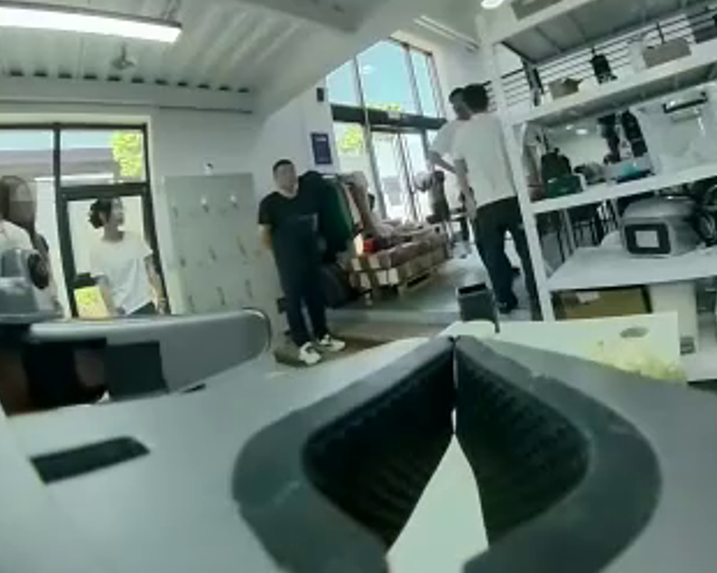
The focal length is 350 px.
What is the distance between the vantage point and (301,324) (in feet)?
9.785

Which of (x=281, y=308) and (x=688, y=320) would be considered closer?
(x=688, y=320)

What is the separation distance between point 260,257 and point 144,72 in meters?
2.106

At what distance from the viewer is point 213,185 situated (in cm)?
327.0

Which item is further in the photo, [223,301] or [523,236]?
[223,301]

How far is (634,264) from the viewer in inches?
48.19

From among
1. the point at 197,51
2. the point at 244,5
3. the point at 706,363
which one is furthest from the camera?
the point at 197,51

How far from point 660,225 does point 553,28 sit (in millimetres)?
1049

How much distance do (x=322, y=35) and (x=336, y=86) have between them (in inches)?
83.33

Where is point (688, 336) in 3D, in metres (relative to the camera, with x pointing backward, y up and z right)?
(-1.117, -0.323, 1.336)

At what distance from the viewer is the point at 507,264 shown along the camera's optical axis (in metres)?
2.110

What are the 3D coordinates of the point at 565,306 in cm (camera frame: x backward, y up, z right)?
(-146.0, -13.8, 92.6)

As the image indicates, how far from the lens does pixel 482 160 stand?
75.34 inches

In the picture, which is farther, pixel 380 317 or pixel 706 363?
pixel 380 317

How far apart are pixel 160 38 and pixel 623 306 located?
9.790 ft

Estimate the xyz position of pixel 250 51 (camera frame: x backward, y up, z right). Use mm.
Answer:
(-2781, 2042, -1113)

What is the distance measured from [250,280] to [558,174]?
3.001m

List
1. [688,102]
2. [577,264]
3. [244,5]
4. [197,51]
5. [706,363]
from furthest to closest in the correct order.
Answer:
[197,51] → [244,5] → [577,264] → [706,363] → [688,102]

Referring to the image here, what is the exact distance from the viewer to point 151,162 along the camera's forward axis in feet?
10.537

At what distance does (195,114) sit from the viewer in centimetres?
336.8

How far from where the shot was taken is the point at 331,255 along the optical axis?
4.091 meters

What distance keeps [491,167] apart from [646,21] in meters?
1.237

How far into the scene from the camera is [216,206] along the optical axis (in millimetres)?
3299
